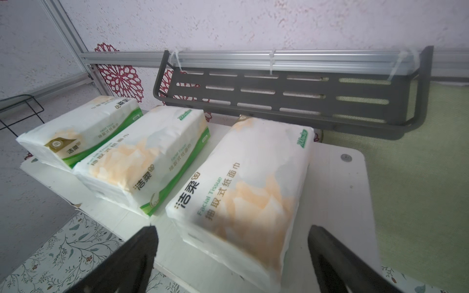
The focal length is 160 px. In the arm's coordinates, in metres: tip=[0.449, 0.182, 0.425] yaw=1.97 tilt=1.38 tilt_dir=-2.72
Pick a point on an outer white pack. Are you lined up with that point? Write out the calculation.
Outer white pack: pixel (232, 212)
Spot straight below the gripper: (234, 241)
Gap right in the image ≈ -0.002 m
Gap up in the image ≈ 0.016 m
Image right, in the arm's axes = (cos(yaw), sin(yaw)) = (cos(1.97), sin(1.97)) = (-0.389, 0.921)
Image up, in the arm's axes = (-sin(yaw), cos(yaw)) = (-0.921, -0.389)
Move = gap right * image right + gap up * image up = -0.002 * (-0.389, 0.921) + 0.016 * (-0.921, -0.389) = (-0.014, -0.008) m
Goal = tip + move = (0.449, 0.182) + (-0.014, -0.008) = (0.435, 0.174) m
Distance to move = sqrt((-0.014)^2 + (-0.008)^2) = 0.016 m
Lined up (within 0.02 m)? 0.016 < 0.02, so yes
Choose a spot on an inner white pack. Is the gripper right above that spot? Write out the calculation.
Inner white pack: pixel (134, 169)
Spot straight below the gripper: (234, 241)
Gap right in the image ≈ -0.097 m
Gap up in the image ≈ 0.066 m
Image right, in the arm's axes = (cos(yaw), sin(yaw)) = (cos(1.97), sin(1.97)) = (-0.389, 0.921)
Image up, in the arm's axes = (-sin(yaw), cos(yaw)) = (-0.921, -0.389)
Move = gap right * image right + gap up * image up = -0.097 * (-0.389, 0.921) + 0.066 * (-0.921, -0.389) = (-0.023, -0.115) m
Goal = tip + move = (0.449, 0.182) + (-0.023, -0.115) = (0.426, 0.067) m
Distance to move = sqrt((-0.023)^2 + (-0.115)^2) = 0.117 m
Lined up (within 0.02 m)? 0.117 >= 0.02, so no
